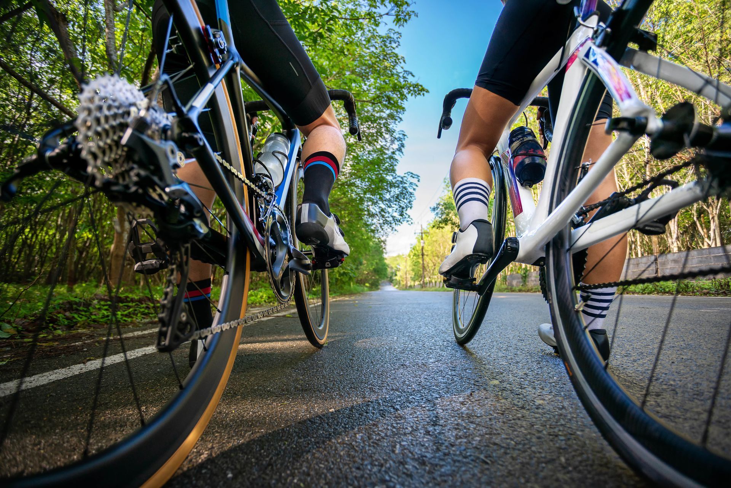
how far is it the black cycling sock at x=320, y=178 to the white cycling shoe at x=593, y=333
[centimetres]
88.1 cm
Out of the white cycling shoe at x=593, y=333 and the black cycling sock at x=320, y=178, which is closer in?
the white cycling shoe
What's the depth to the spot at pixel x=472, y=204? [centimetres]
116.7 cm
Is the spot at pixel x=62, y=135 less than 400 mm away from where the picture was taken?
no
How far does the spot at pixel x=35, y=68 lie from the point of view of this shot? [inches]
29.3 in
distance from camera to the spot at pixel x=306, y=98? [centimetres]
128.1 cm
